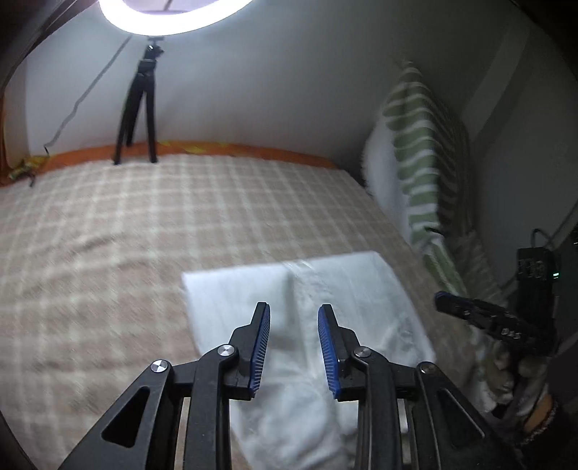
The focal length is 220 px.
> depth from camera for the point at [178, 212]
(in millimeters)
Around 257 mm.
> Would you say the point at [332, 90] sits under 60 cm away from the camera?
Yep.
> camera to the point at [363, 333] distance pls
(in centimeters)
21.4 cm or so.
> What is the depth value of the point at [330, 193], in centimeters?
Approximately 43.9 cm.
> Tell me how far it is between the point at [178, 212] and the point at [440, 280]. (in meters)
My estimate is 0.539 m.
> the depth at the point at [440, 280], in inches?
I'd say 17.2 in.
